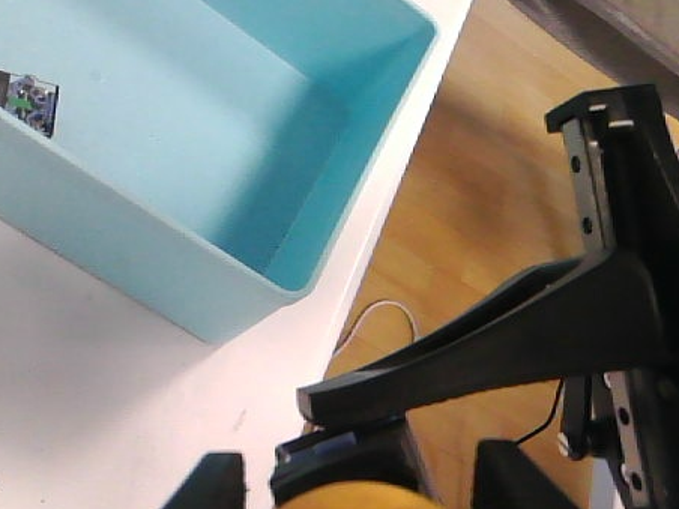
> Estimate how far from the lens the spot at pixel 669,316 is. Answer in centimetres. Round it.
17 centimetres
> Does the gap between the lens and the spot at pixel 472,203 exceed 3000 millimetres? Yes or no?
No
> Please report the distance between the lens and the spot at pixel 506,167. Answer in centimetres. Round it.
178 centimetres
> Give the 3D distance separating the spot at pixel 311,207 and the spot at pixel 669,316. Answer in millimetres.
295 millimetres
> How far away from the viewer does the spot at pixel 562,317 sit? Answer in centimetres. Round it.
16 centimetres
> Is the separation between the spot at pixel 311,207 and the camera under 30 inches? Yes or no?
Yes
